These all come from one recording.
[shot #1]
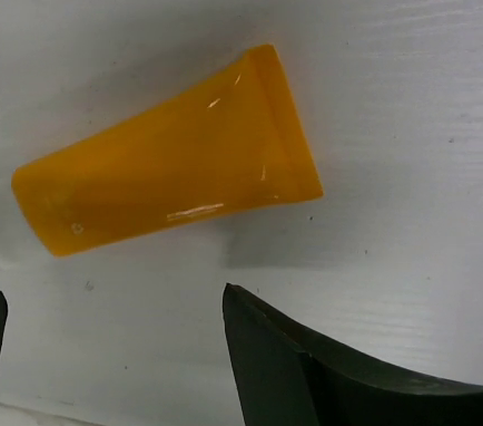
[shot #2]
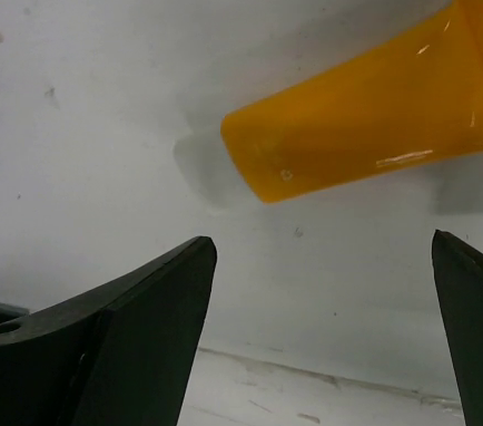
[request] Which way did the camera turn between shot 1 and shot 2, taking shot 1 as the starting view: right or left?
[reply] Left.
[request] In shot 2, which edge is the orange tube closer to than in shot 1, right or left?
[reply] Right.
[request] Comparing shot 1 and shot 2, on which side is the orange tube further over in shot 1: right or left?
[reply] Left.
